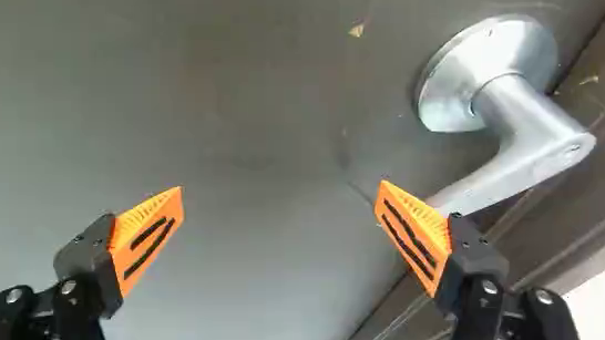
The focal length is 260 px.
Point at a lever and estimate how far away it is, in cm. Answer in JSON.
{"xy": [485, 81], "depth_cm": 16.7}
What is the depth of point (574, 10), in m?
0.153
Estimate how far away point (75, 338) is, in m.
0.086
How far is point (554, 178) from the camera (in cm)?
19.1
